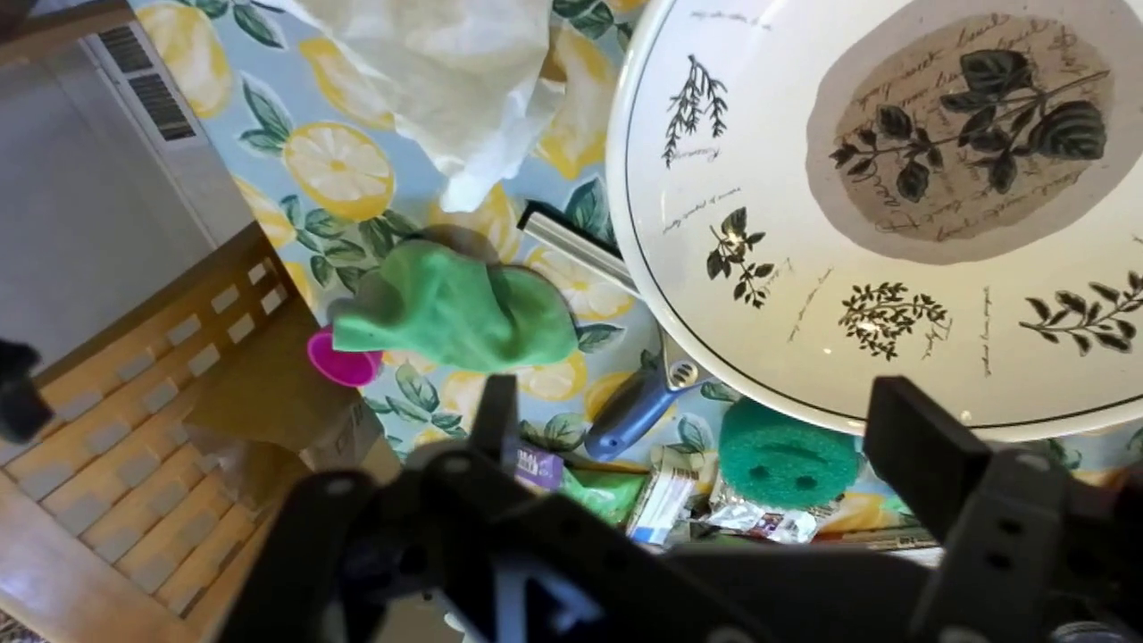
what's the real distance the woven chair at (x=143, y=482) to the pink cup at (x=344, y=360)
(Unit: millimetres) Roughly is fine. 425 mm
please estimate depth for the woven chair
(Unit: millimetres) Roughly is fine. 776 mm
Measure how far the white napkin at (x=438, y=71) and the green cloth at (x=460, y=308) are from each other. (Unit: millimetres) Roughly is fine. 181 mm
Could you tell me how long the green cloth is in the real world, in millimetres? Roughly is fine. 174 mm
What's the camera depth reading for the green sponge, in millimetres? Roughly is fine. 468 mm
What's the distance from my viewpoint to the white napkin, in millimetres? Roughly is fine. 328 mm
